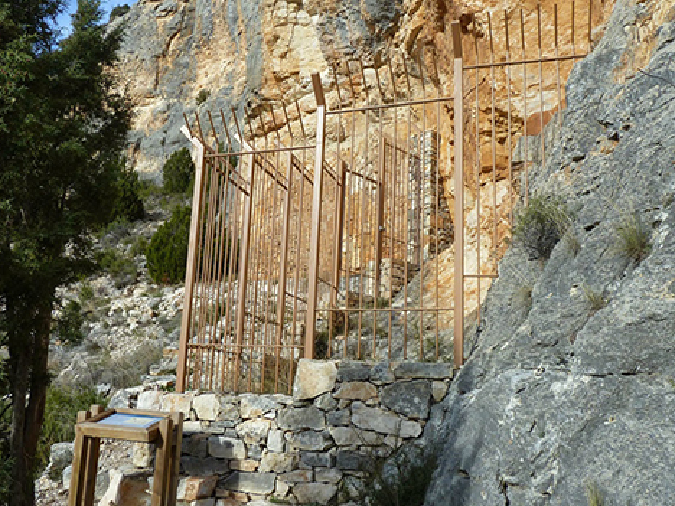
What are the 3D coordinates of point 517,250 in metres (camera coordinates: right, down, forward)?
(1.32, -0.02, 4.43)

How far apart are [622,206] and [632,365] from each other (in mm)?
1041

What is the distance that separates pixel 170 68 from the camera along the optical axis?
2500cm

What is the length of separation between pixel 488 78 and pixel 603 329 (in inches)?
210

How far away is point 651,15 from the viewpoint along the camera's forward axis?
14.6ft

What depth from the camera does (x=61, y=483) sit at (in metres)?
7.25

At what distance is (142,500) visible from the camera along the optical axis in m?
5.39

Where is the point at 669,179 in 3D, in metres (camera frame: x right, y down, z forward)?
(1.80, -0.40, 3.29)

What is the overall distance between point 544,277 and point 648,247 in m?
0.72

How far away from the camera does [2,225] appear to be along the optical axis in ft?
12.9

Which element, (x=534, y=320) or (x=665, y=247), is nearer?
(x=665, y=247)

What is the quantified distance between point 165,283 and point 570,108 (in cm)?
1343

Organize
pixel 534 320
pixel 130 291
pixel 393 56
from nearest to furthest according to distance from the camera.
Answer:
pixel 534 320
pixel 393 56
pixel 130 291

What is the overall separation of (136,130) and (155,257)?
10.8 meters

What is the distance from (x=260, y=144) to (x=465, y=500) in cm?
1432

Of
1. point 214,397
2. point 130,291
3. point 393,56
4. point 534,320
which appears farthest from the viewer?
point 130,291

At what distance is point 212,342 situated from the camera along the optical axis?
19.8 feet

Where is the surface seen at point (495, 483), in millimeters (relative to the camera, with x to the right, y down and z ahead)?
(815, 1193, 3146)

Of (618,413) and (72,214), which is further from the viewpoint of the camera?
(72,214)

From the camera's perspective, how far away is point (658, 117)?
3.63 meters

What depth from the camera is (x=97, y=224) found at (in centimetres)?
491

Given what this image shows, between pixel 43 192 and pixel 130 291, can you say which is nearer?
pixel 43 192

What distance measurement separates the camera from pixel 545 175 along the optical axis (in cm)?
453
